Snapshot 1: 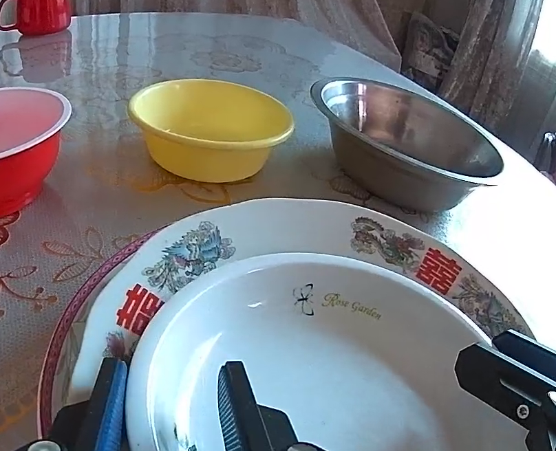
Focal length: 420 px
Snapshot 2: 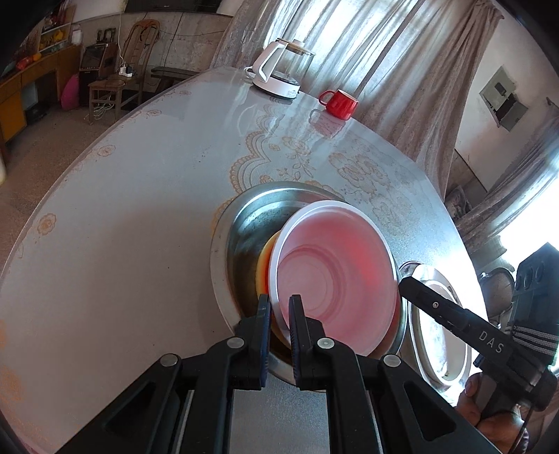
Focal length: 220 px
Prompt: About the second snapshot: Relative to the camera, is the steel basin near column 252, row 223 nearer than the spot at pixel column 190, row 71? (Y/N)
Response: Y

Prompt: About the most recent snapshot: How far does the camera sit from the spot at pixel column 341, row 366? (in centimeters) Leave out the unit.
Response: 5.9

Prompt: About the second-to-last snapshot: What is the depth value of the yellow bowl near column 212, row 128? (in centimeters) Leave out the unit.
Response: 33.5

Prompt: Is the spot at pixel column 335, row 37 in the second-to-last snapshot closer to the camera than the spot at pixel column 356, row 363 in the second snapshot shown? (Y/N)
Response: N

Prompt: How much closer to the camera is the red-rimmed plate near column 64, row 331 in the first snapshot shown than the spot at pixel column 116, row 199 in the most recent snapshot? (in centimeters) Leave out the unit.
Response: 2.9

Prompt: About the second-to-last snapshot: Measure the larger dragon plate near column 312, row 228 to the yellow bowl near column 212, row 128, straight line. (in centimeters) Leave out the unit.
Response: 16.3

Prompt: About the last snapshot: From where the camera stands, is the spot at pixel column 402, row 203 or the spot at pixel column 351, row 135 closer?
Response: spot at pixel column 402, row 203

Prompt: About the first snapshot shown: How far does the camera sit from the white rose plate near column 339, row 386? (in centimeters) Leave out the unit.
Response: 16.3

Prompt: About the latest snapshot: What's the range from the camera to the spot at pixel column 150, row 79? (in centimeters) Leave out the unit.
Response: 136.3

